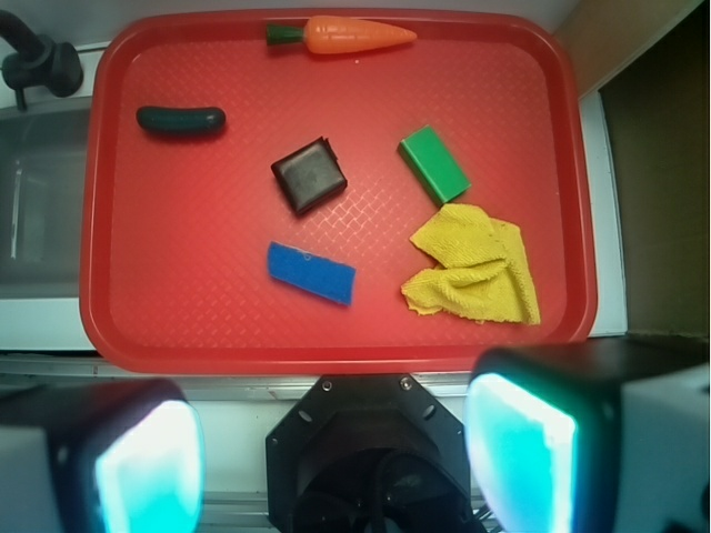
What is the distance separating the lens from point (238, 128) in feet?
0.987

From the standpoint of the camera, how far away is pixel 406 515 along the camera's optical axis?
0.205m

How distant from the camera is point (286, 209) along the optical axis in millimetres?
296

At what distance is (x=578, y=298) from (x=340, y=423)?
8.45 inches

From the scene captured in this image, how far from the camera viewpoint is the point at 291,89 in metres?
0.304

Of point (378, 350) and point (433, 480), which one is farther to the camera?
point (378, 350)

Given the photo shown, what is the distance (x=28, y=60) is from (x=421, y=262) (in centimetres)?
37.3

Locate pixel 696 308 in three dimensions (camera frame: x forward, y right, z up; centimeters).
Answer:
(24.1, 26.1, -2.6)

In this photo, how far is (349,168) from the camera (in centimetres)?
29.9

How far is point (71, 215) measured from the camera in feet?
1.016

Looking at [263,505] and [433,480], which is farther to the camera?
[263,505]

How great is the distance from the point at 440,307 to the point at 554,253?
0.359 ft

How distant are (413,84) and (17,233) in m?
0.376

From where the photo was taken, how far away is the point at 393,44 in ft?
1.006

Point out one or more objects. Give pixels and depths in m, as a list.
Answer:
- pickle (180, 118): 0.281 m

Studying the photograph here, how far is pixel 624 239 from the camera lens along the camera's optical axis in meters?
0.301

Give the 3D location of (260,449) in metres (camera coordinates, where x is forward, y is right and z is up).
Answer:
(0.287, -0.061, -0.141)
